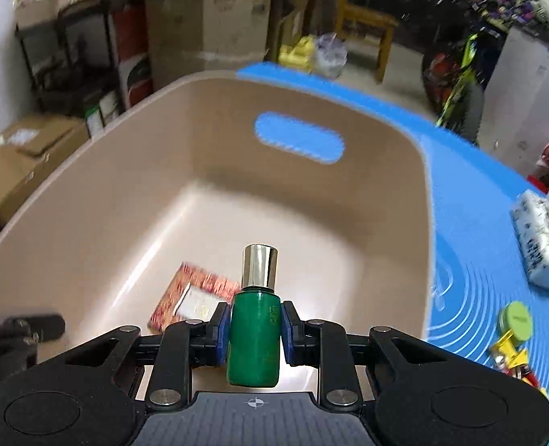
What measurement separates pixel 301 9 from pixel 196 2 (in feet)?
2.835

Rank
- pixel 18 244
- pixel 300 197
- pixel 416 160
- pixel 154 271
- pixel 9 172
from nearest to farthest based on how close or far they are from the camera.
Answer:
pixel 18 244, pixel 416 160, pixel 154 271, pixel 300 197, pixel 9 172

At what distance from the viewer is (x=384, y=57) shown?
1610mm

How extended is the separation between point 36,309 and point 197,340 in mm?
137

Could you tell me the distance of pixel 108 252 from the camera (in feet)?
0.678

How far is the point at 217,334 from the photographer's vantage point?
94 mm

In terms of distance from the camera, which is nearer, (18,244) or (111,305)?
(18,244)

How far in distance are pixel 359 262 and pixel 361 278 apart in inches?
0.79

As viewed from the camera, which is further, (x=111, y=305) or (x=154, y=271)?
(x=154, y=271)

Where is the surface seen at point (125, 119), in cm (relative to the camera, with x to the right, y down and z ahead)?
(-10.2, -7.4, 18.1)

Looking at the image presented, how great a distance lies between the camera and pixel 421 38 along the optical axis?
7.623 feet

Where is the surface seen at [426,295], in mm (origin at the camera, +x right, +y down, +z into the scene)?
(69, 32, 121)

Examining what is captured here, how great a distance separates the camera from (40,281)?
0.467ft

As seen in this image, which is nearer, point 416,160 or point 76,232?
point 76,232

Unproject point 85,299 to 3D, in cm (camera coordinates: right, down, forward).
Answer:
(-14.3, 5.6, 18.9)

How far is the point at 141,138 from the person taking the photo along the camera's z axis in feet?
0.670

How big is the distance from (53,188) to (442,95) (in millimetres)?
1275

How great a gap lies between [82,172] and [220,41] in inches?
33.69

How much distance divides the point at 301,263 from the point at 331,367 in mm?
199

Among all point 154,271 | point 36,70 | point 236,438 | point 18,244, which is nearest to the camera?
point 236,438

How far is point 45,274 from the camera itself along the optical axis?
146 mm

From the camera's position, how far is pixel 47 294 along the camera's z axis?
14.9 centimetres

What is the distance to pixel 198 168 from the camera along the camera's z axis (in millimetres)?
291
